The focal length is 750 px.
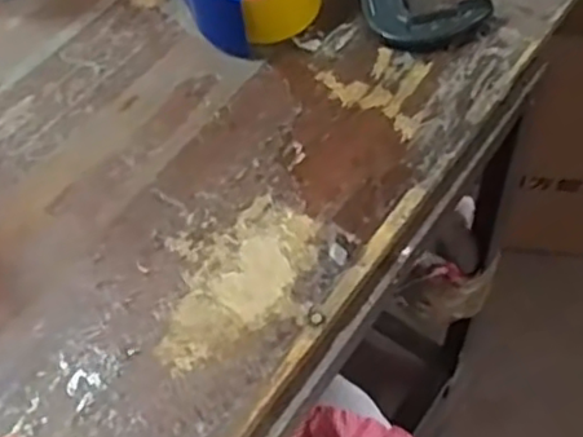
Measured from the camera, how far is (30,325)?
477 mm

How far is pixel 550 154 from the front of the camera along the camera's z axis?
1115 mm

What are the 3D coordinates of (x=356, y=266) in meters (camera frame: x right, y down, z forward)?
(0.041, 0.030, 0.477)

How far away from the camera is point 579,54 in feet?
3.314

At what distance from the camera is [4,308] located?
0.484 meters

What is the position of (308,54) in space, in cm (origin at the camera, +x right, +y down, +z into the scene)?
(1.3, -12.4, 57.0)

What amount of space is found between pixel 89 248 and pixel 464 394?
2.657ft

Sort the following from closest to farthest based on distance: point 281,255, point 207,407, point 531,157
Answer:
point 207,407, point 281,255, point 531,157

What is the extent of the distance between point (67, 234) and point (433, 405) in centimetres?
80.3

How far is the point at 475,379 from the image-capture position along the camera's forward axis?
1.152 meters

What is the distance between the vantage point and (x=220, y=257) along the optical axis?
489 millimetres

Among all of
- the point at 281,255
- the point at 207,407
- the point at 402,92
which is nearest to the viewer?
the point at 207,407

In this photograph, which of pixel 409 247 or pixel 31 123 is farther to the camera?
pixel 31 123

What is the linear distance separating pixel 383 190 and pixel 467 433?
0.780 meters

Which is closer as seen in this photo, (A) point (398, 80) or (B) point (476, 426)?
(A) point (398, 80)

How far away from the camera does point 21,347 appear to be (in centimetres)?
47.0

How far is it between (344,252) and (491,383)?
752 mm

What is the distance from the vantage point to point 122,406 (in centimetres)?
44.7

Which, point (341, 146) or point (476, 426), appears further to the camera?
point (476, 426)

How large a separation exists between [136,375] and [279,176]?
0.527 ft

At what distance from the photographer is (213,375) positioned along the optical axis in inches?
17.65

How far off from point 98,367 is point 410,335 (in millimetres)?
753

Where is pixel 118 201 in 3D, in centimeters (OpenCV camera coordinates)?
(-11.9, -1.2, 51.6)
